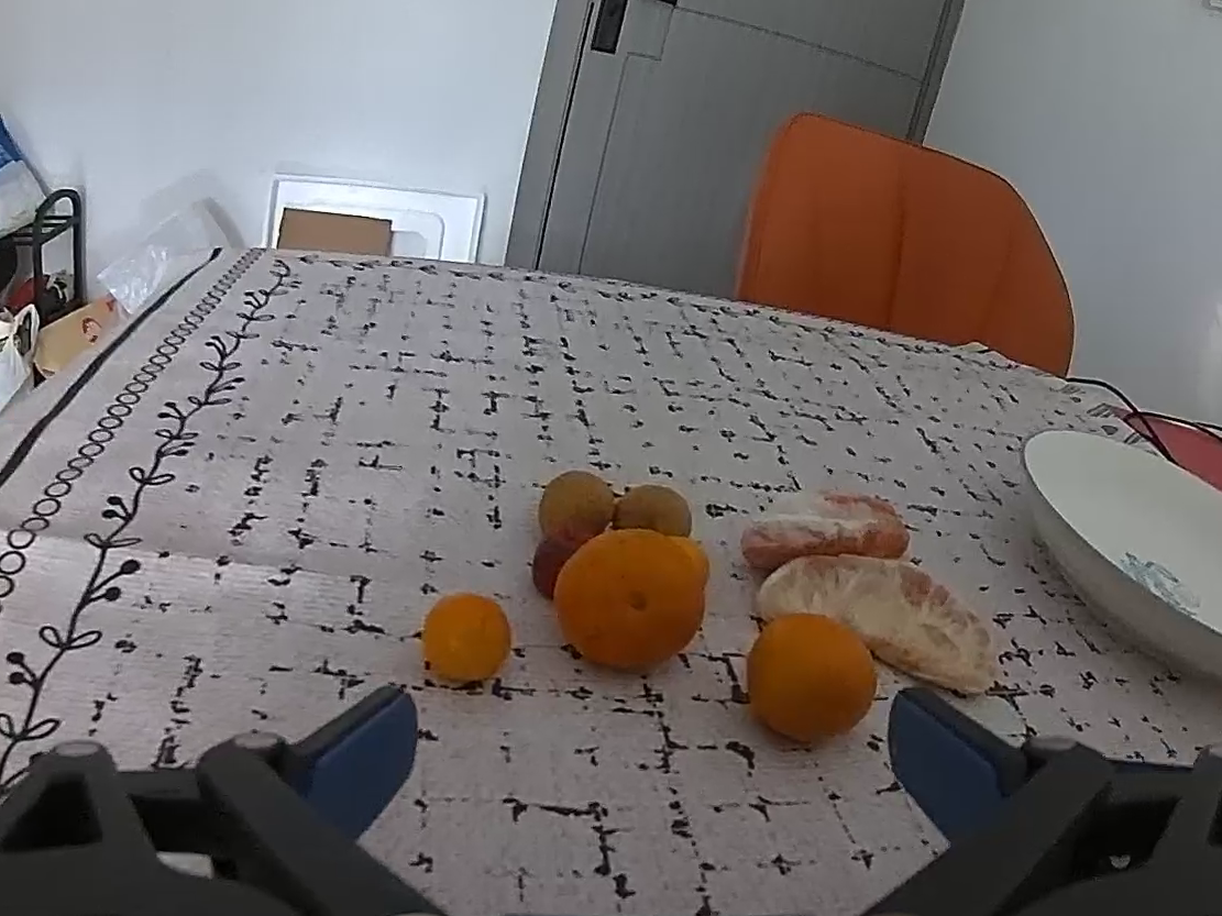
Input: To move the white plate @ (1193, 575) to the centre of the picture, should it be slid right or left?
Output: left
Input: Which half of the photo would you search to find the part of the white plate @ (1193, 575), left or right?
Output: right
